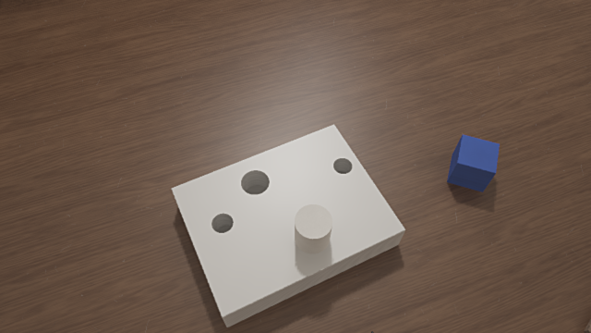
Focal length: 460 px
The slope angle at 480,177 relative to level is 90°.
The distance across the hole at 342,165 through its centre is 0.018 meters.
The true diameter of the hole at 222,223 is 0.019 meters.
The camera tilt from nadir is 33°.
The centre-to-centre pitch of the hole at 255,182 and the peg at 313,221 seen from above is 0.076 meters.
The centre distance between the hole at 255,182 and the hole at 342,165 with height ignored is 0.085 meters.
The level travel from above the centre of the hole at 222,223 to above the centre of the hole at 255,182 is 0.050 meters.
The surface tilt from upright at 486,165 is 89°.
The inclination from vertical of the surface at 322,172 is 90°.
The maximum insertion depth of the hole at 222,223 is 0.024 meters.
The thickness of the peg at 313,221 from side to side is 0.031 meters.
